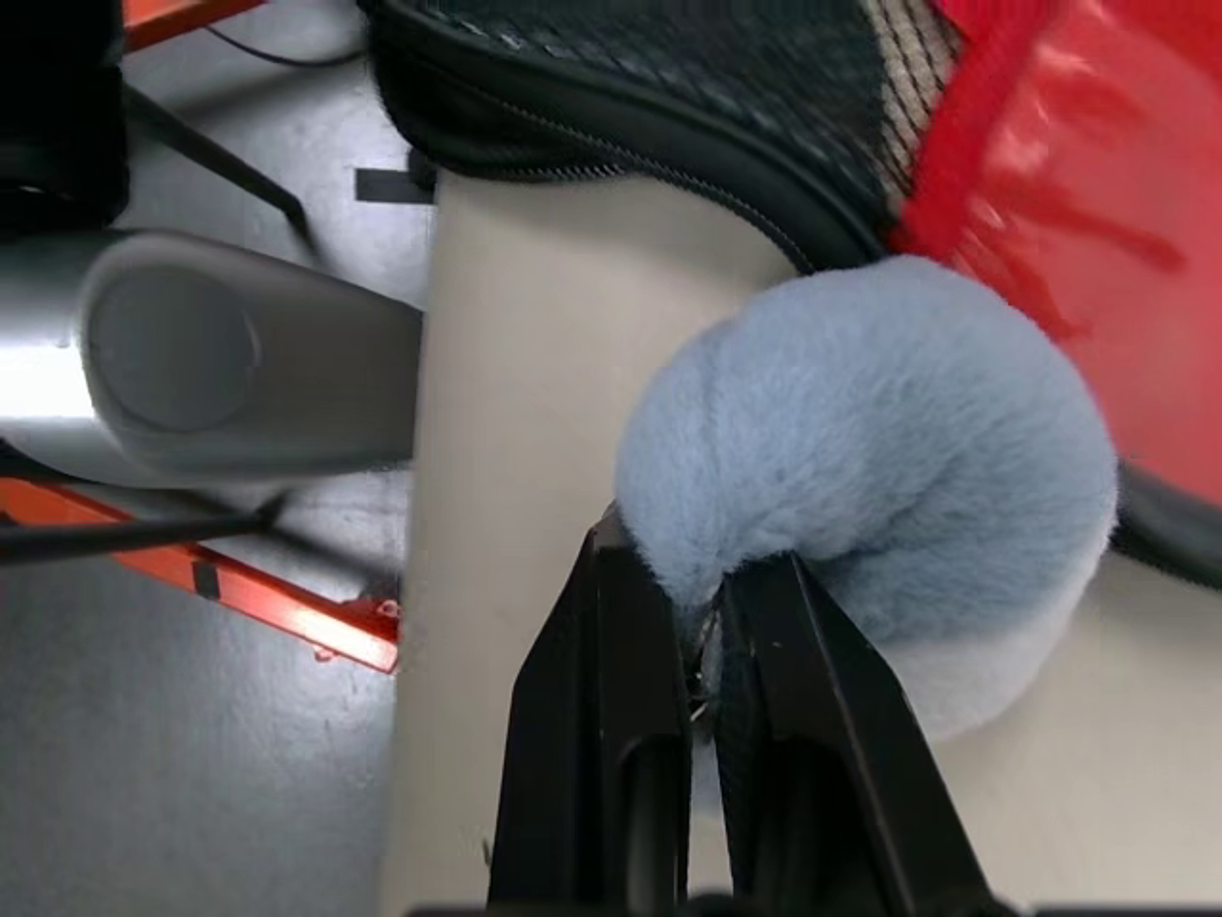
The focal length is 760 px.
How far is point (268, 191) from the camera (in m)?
0.865
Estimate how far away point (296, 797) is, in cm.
86.1
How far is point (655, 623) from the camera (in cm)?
7.0
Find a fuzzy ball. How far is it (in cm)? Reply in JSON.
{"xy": [879, 461], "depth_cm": 7.8}
